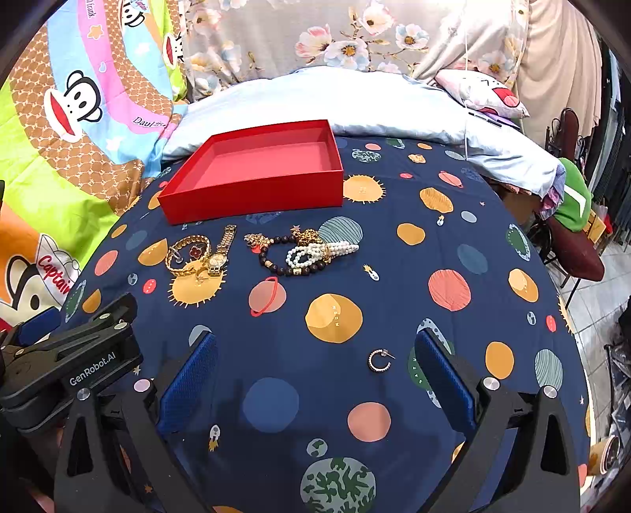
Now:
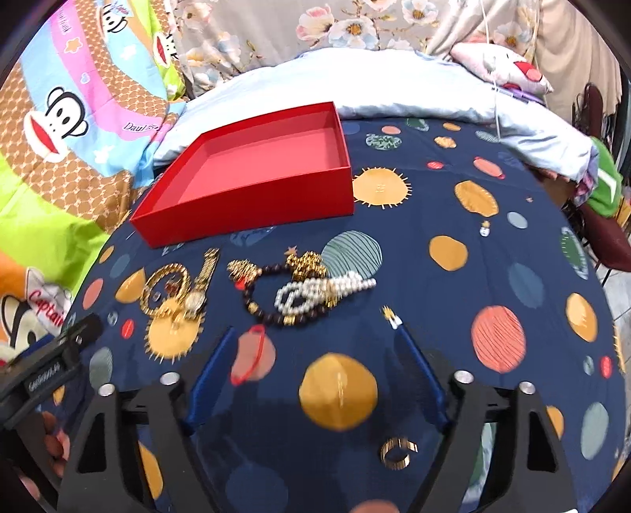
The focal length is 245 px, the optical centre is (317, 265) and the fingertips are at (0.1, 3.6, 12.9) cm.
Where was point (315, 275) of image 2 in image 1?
[315, 242]
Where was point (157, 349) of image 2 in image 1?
[181, 298]
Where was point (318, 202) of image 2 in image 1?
[316, 195]
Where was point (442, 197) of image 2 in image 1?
[409, 198]
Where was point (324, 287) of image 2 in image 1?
[323, 248]
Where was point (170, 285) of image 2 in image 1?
[195, 249]
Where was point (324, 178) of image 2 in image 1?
[321, 177]
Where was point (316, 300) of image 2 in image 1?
[317, 257]
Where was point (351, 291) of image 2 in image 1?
[342, 251]
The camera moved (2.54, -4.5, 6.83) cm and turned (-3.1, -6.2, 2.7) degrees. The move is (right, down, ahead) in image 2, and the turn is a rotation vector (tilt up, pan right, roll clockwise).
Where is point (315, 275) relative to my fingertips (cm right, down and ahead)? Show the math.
Same point in image 1: (315, 242)
Lens distortion: small
With the camera's turn undone = (315, 242) rotated by (3.1, 6.2, -2.7) degrees = (340, 228)
Disparity in y = 228 − 275 = -47 px
Pixels from centre = 228 − 265 = -37 px
Depth = (focal length × move down − pixels from centre × move ahead) / disparity = (245 × (-4.5) − (-37) × 6.83) / (-47) = (-1102.5 − (-252.71)) / (-47) = -849.79 / (-47) = 18.1 cm
Right of the camera = (x − centre x) × depth / focal length = (315 − 317) × 18.1 / 245 = -0.1 cm
Down from the camera = (y − centre y) × depth / focal length = (275 − 265) × 18.1 / 245 = 0.7 cm
From the fingertips = (right, down, depth) − fingertips = (-0.1, 0.7, 18.1) − (0.1, 3.6, 12.9) = (-0.2, -2.9, 5.2) cm
Would closing now pinch that exact spot? no
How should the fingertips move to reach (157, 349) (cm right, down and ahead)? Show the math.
Same point in image 1: (181, 298)
Lens distortion: too large to triangulate
Depth ≈ 16.9 cm
Right of the camera ≈ -13.7 cm
Down from the camera ≈ 7.2 cm
From the fingertips = (right, down, depth) − fingertips = (-13.7, 7.2, 16.9) − (0.1, 3.6, 12.9) = (-13.8, 3.6, 4.0) cm
Would closing now pinch that exact spot? no
